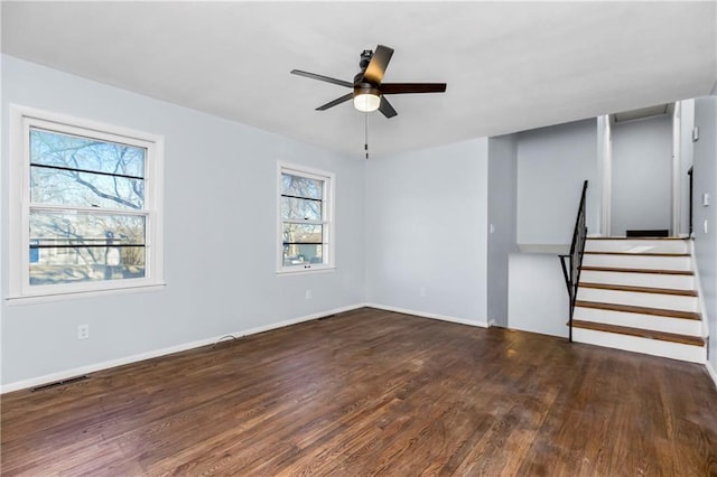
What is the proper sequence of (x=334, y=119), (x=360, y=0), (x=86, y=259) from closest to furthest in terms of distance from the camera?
(x=360, y=0) → (x=86, y=259) → (x=334, y=119)

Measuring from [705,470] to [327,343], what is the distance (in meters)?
3.10

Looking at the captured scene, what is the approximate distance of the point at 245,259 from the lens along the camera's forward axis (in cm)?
427

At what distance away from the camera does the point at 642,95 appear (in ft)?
10.7

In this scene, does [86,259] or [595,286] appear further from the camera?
[595,286]

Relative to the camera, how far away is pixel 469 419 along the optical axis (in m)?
2.32

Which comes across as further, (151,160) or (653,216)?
(653,216)

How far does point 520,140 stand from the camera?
5.92 m

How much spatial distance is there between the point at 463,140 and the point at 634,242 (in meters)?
2.81

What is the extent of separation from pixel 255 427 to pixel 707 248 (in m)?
4.41

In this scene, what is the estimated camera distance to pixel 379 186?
591 cm

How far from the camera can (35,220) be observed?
2.85 metres

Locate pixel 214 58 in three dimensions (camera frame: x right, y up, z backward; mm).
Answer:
(-1133, 1415, -2664)

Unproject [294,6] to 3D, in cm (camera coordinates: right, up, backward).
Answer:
(-38, 139, -202)

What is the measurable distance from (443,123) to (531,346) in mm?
2805

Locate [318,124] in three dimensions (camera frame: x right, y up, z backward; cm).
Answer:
(-49, 140, -417)

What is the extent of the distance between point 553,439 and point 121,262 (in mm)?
3889

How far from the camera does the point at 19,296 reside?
8.86 ft

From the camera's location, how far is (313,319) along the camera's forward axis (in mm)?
5070

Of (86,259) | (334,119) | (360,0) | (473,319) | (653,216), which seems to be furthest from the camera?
(653,216)

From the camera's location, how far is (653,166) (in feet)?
22.5

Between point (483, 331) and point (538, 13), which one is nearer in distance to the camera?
point (538, 13)

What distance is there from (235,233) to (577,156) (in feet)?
17.7
